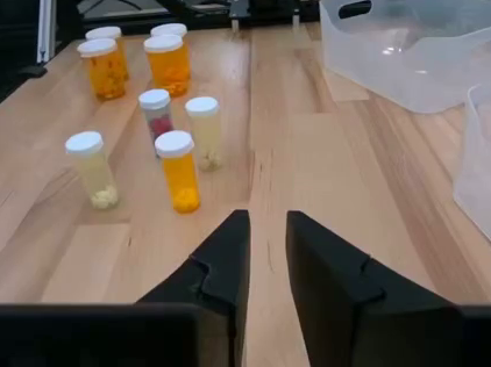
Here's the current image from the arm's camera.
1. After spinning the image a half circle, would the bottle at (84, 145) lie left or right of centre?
Right.
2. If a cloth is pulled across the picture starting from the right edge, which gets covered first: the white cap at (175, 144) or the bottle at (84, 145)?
The white cap.
